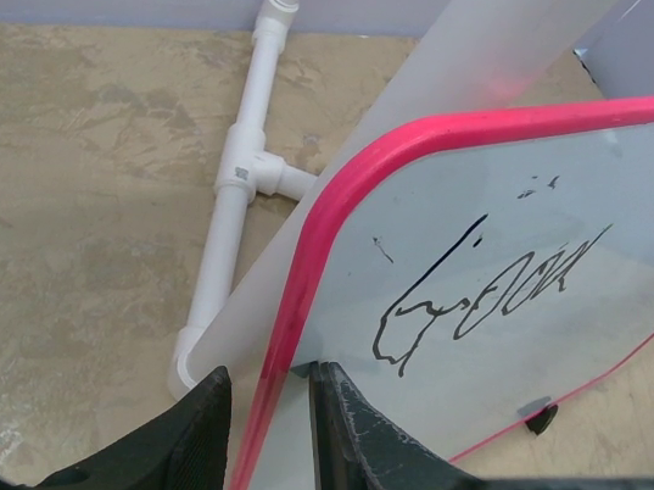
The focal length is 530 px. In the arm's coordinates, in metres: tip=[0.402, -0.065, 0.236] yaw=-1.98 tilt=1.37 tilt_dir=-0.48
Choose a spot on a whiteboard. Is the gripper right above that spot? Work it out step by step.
Whiteboard: pixel (519, 233)
Spot straight below the gripper: (278, 372)
Error right in the picture ≈ 0.059 m
Error up in the picture ≈ 0.037 m
Picture right, in the arm's axes = (cos(yaw), sin(yaw)) = (cos(-1.98), sin(-1.98)) = (-0.398, -0.917)
Picture up, in the arm's axes = (-sin(yaw), cos(yaw)) = (0.917, -0.398)
Move = error right · picture right + error up · picture up = 0.059 · (-0.398, -0.917) + 0.037 · (0.917, -0.398) = (0.010, -0.069) m
New position = tip + move = (0.402, -0.065) + (0.010, -0.069) = (0.412, -0.134) m
Length of the move = √(0.010² + (-0.069)²) = 0.070 m
Lined up (within 0.02 m)? 0.070 ≥ 0.02, so no
